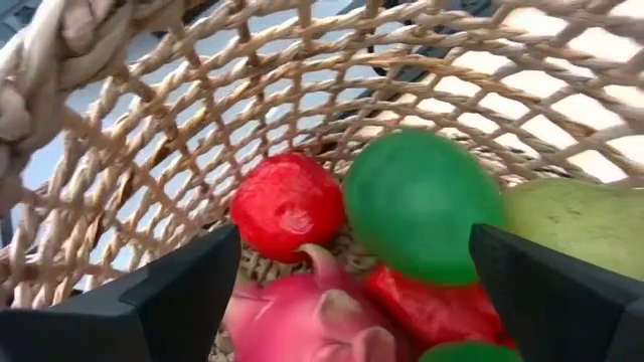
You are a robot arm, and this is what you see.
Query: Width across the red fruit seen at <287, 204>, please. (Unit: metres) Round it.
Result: 0.08 metres
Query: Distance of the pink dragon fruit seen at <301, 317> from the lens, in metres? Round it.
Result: 0.16 metres
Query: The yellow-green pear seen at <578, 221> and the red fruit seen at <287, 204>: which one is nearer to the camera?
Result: The yellow-green pear
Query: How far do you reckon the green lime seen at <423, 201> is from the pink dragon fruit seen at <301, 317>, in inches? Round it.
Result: 3 inches
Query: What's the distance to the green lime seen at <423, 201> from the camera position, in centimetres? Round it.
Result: 15 centimetres
